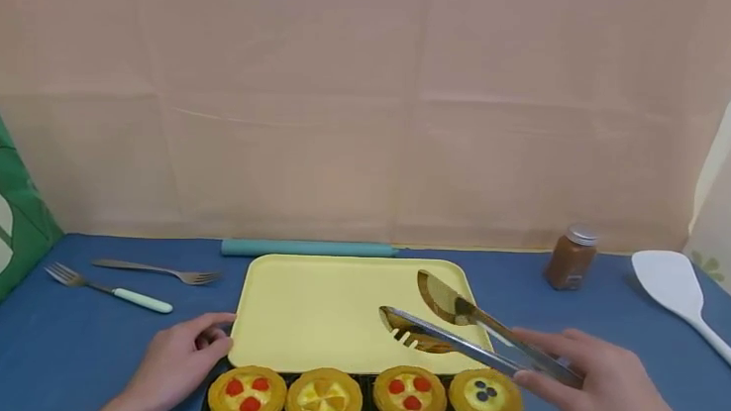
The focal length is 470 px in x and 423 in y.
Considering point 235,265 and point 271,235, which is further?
point 271,235

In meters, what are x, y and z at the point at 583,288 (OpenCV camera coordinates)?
(0.325, 0.137, 0.703)

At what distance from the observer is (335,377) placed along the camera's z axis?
47.7 cm

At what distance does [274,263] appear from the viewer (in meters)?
0.670

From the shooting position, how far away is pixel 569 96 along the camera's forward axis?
0.600 meters

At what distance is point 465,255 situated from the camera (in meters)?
0.775

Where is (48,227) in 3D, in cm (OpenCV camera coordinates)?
(-45.3, 3.5, 66.8)

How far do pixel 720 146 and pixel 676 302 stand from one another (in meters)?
0.294

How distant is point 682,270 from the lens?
0.705 metres

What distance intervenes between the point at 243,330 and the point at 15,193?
36.2 cm

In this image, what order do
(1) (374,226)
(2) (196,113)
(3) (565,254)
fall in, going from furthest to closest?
(1) (374,226), (3) (565,254), (2) (196,113)

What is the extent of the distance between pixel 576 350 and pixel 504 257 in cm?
39.7

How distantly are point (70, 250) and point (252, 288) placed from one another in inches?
11.68

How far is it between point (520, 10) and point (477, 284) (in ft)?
1.406

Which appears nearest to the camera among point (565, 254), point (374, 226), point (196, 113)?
point (196, 113)

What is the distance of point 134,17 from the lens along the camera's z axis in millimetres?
527

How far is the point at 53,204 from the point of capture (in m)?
0.666

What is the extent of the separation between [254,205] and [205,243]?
105 millimetres

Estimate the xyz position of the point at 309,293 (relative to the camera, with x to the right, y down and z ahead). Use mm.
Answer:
(-73, 129, 617)

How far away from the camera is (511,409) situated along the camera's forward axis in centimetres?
47.1

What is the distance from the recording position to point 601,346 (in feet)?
1.236

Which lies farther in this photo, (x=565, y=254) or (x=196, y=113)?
(x=565, y=254)

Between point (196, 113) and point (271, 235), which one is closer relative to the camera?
point (196, 113)
